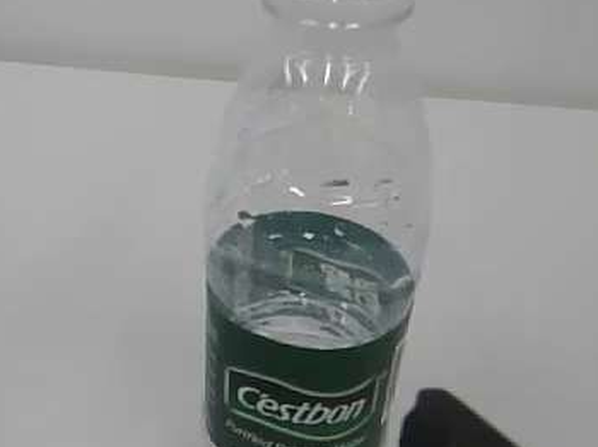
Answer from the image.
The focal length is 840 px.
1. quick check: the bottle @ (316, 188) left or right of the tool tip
Right
